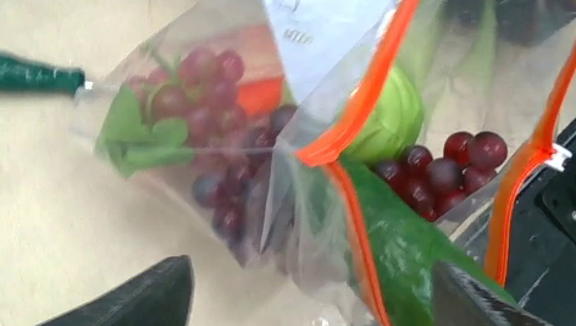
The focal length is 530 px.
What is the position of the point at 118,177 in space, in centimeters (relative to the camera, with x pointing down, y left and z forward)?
(1.1, 12.0, 39.0)

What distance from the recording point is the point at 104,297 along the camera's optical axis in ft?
0.367

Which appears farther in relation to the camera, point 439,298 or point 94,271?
point 94,271

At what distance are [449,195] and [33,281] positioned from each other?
0.893 ft

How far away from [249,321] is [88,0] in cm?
27.6

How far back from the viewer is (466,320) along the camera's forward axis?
10.1cm

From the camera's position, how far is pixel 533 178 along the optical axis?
474 millimetres

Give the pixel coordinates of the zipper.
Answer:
(366, 252)

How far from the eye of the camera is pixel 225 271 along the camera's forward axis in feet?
1.264

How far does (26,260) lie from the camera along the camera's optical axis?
0.359 metres

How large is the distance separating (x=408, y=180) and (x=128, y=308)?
0.615 ft

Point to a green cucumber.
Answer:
[410,264]

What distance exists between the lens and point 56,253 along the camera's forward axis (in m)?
0.365

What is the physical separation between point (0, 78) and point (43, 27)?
0.199 feet

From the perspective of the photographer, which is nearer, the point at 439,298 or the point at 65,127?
the point at 439,298

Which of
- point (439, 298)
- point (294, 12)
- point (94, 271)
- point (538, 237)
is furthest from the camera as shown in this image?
point (538, 237)

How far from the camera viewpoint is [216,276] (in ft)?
1.256

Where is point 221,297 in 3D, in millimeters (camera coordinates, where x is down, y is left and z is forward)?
(96, 47, 379)

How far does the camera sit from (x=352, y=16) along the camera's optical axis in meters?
0.183
